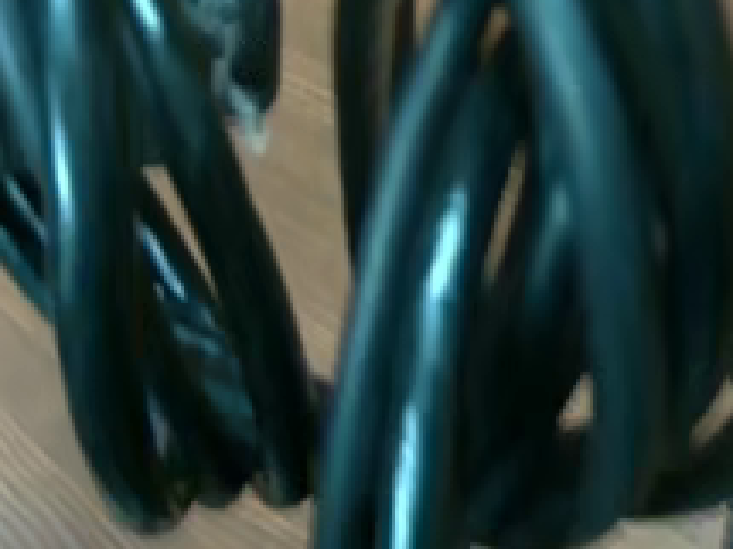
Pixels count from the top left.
**what depth is the spot at x=52, y=369 at**
67.5 cm

**Farther one, the spot at x=332, y=294 or the spot at x=400, y=424?**
the spot at x=332, y=294

**Estimate depth: the spot at x=257, y=332.**
9.7 cm

**Between the spot at x=192, y=52 and the spot at x=560, y=131, which is at greater depth?**
the spot at x=192, y=52

